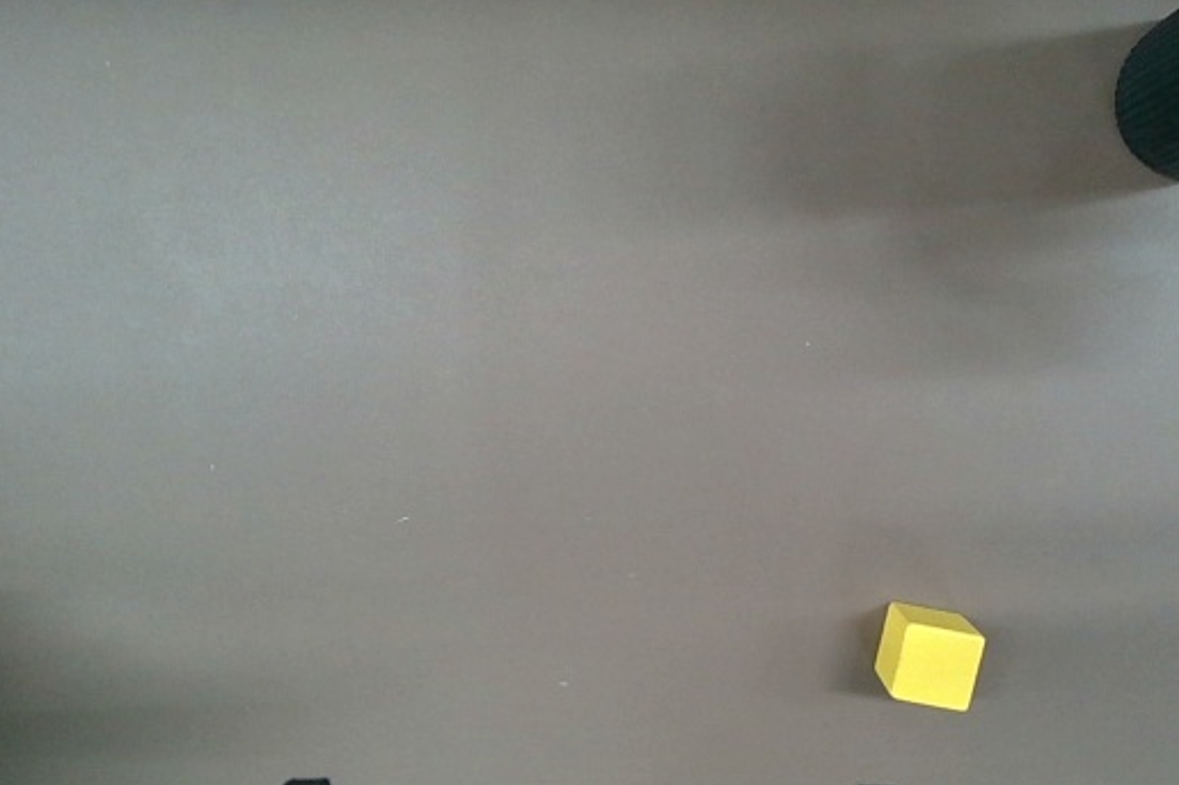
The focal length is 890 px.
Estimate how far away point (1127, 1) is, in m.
0.519
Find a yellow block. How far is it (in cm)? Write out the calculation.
Pixel: (926, 664)
Edge pixels: (881, 647), (979, 667)
Apparent size = √((979 - 881)² + (667 - 647)²) = 100 px
Real size ≈ 6.0 cm
Depth = focal length · real size / apparent size = 890 · 6.0 / 100 = 53.4 cm
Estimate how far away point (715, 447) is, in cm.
56.7
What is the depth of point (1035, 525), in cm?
56.9
